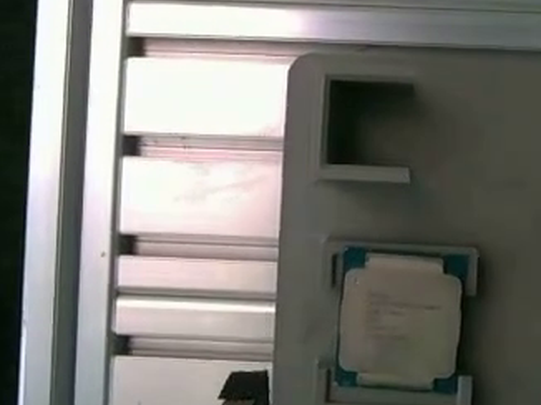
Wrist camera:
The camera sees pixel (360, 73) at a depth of 21.4 centimetres.
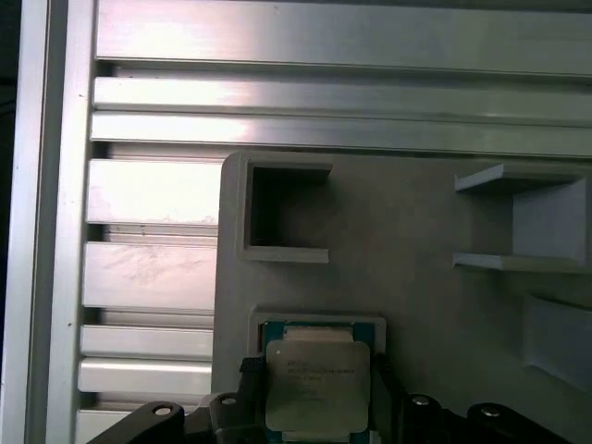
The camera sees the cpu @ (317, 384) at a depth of 14.6 centimetres.
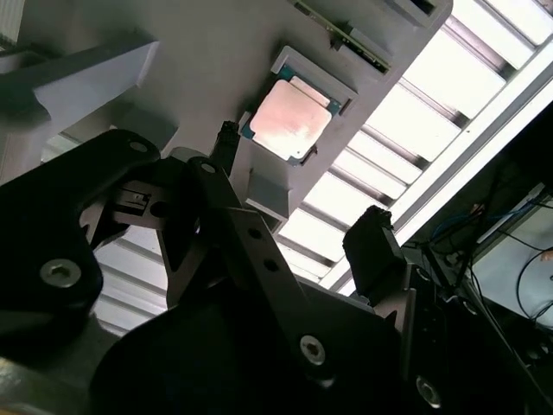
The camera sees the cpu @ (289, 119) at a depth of 22.1 centimetres.
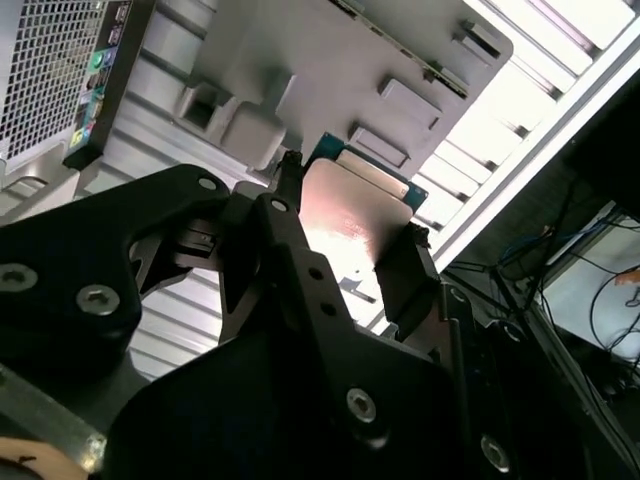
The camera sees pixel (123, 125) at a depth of 36.4 centimetres.
